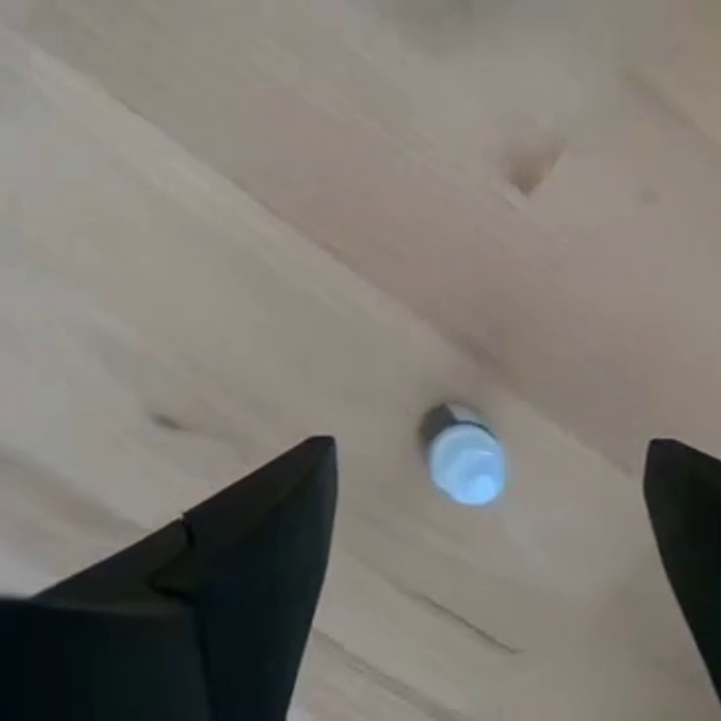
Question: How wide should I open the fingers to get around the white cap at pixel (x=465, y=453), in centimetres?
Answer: 1.9 cm

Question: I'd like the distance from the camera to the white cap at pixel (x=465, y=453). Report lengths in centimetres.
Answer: 15.6 cm

